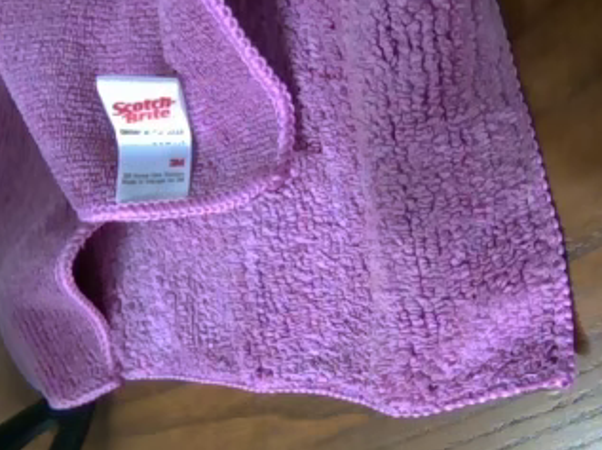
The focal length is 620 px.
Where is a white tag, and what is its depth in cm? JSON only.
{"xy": [143, 99], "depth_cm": 16.1}
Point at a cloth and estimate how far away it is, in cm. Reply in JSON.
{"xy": [350, 272], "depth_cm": 16.3}
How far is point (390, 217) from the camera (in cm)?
14.6
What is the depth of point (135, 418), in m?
0.24
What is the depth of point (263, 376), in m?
0.18
